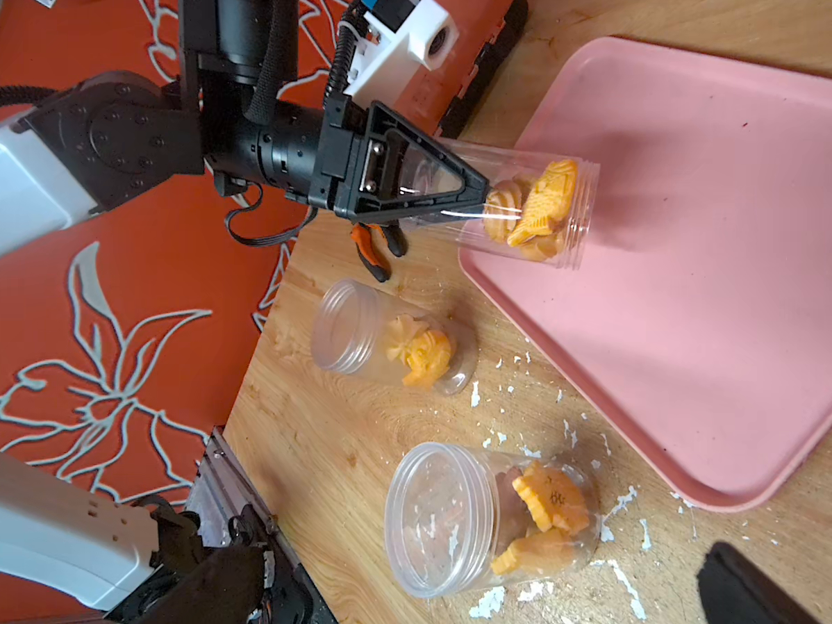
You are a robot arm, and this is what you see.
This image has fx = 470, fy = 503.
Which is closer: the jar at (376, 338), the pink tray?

Between the jar at (376, 338) and the pink tray, the one that comes first in depth is the pink tray.

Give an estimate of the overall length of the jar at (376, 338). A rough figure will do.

The actual length of the jar at (376, 338) is close to 5 inches.

